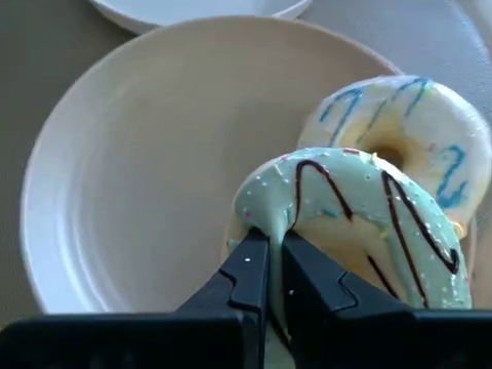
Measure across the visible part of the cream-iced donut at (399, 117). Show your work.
True size ≈ 7.7 cm
Edge pixels: (331, 95), (489, 179)
Size in pixels = √((489 − 331)² + (179 − 95)²) = 179 px
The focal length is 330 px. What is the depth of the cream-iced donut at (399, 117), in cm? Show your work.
Depth = focal length × true size / size in pixels = 330 × 7.7 / 179 = 14.2 cm
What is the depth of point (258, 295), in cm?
6.4
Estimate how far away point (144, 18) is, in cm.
20.7
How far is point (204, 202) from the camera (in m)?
0.17
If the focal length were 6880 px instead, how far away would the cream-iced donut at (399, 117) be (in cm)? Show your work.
Depth = focal length × true size / size in pixels = 6880 × 7.7 / 179 = 296.0 cm
